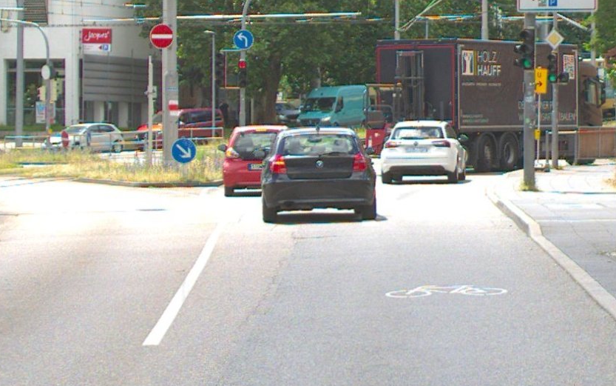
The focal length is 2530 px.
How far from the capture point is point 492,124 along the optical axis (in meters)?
69.7

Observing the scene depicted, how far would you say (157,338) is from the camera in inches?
775

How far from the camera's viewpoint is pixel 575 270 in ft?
86.9

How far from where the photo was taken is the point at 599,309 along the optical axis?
21160 mm

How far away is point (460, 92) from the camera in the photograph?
69.4 m

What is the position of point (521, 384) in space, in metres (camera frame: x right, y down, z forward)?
(1.29, 1.15, 15.24)

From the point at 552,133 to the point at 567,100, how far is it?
8145 millimetres

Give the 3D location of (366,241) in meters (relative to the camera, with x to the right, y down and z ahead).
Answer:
(0.77, 0.64, 33.58)

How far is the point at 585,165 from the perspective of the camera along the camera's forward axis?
7561 centimetres

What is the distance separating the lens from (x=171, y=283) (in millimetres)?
26718

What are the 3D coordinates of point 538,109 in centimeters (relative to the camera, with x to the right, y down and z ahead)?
(659, -237, 7220)

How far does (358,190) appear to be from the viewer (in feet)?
122

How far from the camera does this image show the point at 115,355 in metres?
18.5
